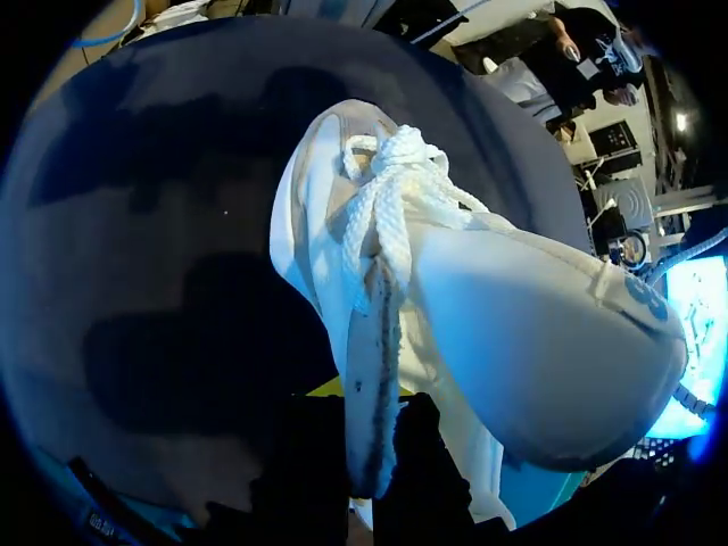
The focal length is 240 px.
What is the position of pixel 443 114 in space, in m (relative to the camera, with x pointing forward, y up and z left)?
(0.257, 0.223, -0.110)

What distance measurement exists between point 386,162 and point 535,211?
0.374 metres

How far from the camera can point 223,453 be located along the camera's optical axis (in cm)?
13.5

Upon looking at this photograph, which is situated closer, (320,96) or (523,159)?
(320,96)

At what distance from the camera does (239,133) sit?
0.532ft

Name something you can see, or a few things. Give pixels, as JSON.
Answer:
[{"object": "laced shoe", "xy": [454, 284]}]

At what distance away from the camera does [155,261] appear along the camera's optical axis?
5.21 inches

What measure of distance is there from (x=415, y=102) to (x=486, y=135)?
136mm

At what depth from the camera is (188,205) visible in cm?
14.5

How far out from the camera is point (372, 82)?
219mm

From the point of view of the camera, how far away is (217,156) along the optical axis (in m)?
0.155

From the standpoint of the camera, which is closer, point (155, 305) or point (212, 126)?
point (155, 305)

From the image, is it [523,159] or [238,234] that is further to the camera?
[523,159]

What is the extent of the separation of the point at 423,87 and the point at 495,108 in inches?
7.74

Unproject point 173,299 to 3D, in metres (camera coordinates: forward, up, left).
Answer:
(0.137, -0.015, 0.139)

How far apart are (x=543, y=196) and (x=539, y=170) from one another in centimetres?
7.3

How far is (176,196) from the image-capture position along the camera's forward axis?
0.141 metres

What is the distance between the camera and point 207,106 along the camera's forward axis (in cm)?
14.9
